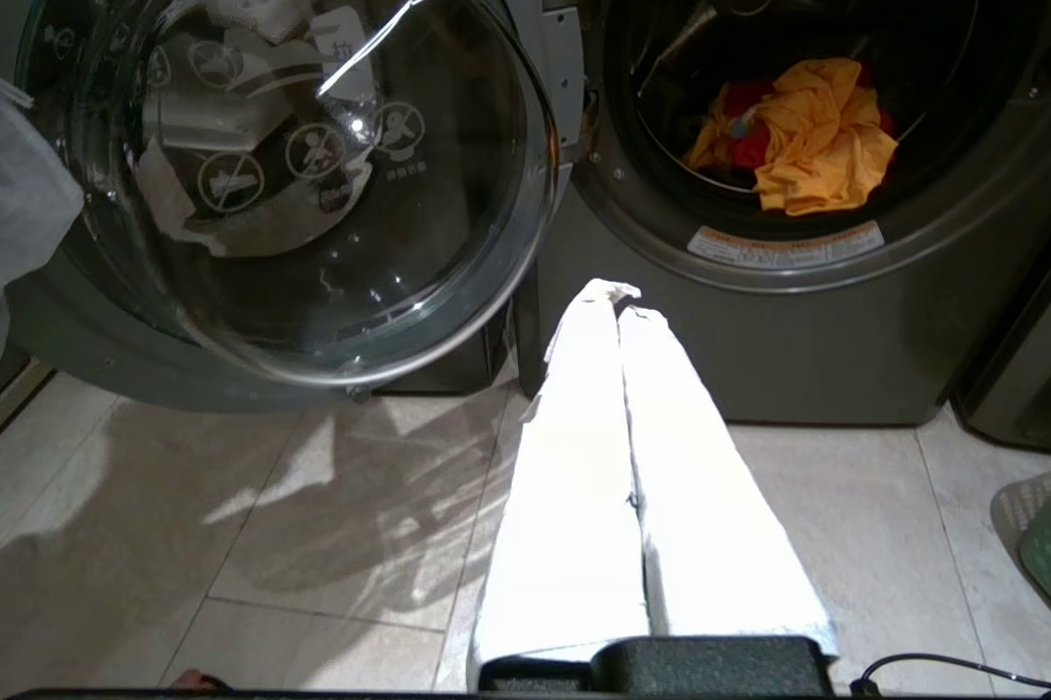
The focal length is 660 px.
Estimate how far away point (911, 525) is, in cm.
93.6
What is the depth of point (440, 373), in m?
1.078
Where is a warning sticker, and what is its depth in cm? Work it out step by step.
Position in the image: (783, 248)
Edges: (687, 249), (882, 243)
Size in the image = √((882 - 687)² + (249 - 243)²) = 195 px
Physical size ≈ 24.5 cm
Distance from the camera = focal length × physical size / size in the image = 660 × 24.5 / 195 = 82.9 cm
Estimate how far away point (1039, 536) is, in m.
0.842
